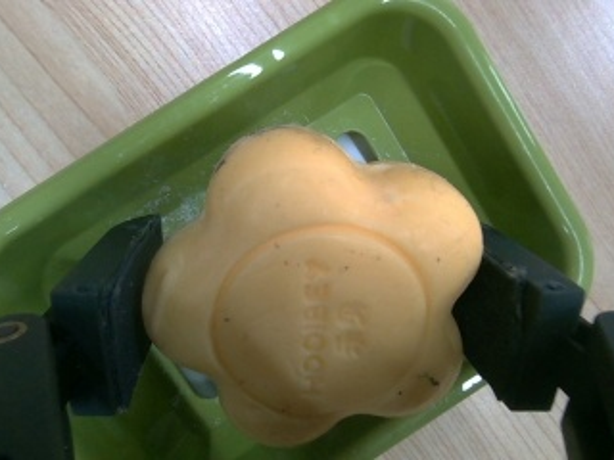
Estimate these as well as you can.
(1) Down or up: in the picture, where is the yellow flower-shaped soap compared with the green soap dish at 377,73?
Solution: Down
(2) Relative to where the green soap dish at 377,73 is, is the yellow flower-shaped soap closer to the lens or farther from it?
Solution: Closer
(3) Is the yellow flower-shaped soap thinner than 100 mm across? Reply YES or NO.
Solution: YES
